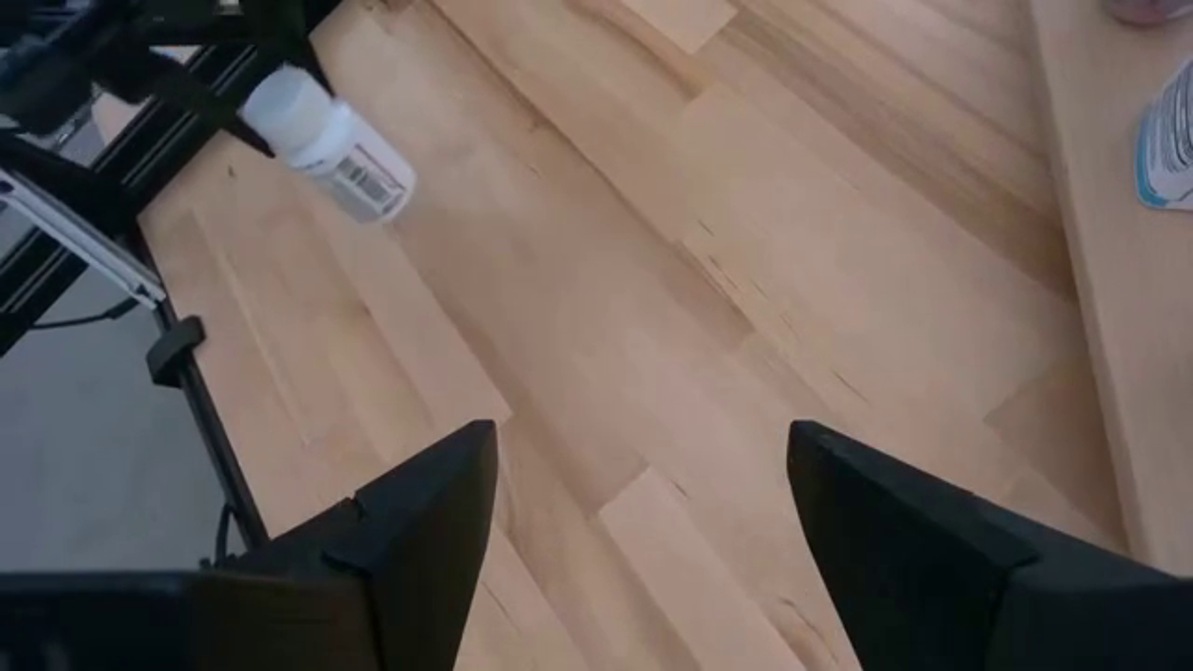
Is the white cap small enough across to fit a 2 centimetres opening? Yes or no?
No
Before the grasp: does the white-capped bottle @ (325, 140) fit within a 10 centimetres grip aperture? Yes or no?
Yes
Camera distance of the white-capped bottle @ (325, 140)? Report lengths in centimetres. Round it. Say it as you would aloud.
Thirty-four centimetres
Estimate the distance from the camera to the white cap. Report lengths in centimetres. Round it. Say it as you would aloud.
Thirty-two centimetres
